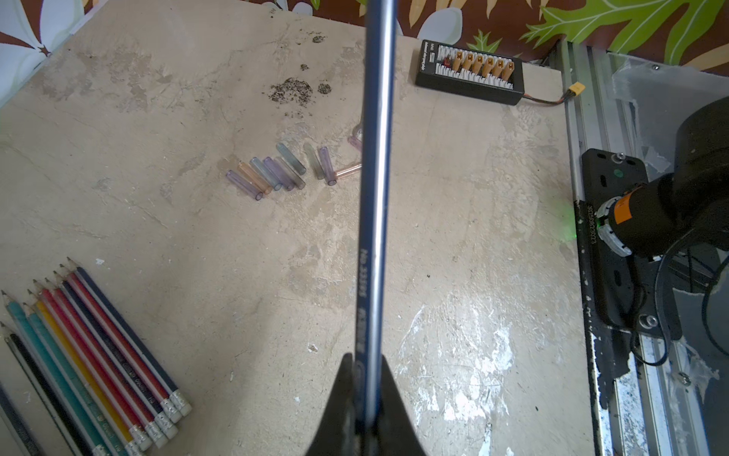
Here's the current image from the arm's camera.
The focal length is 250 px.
1. Taking depth into account, what's the distance between the surface at (80, 437) and the surface at (199, 368)?
9.0 cm
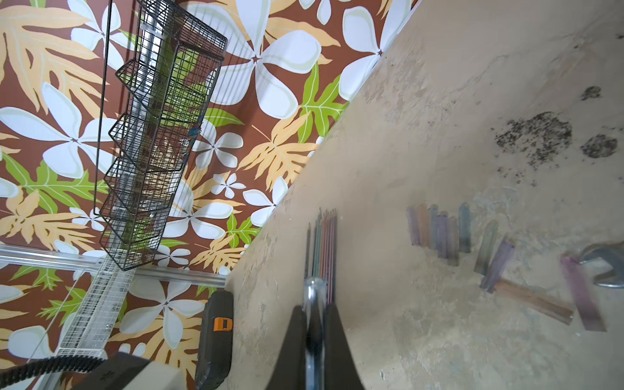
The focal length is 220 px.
2. Taking depth into account, what's the distance between the surface at (388, 196) and the surface at (495, 378)?
21.5 cm
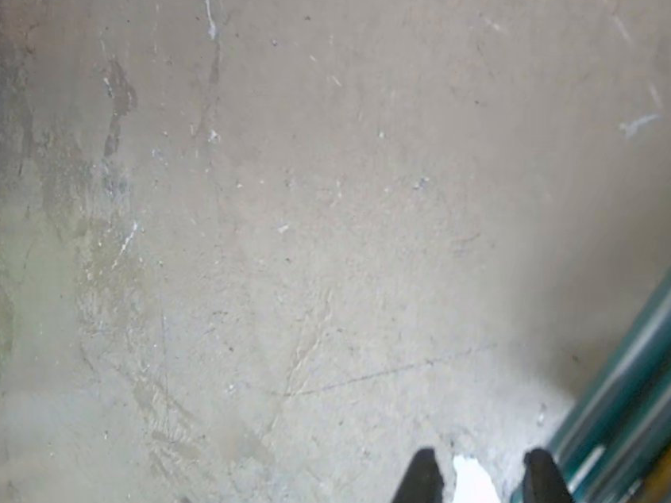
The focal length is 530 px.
3. Taking depth into account, what's the distance between the surface at (367, 433) and the surface at (103, 426)?
19.8 cm
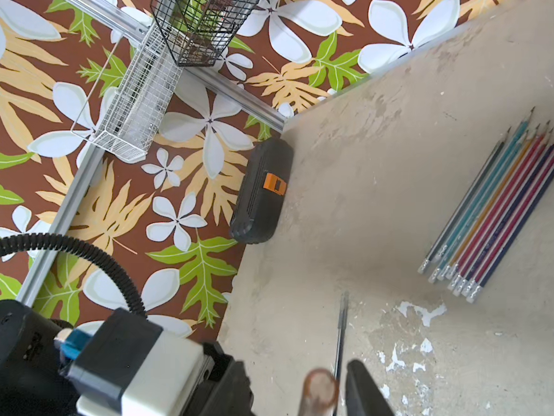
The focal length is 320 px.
4. Taking depth into account, what's the distance between the surface at (308, 353) and the surface at (112, 361)?
41.9 cm
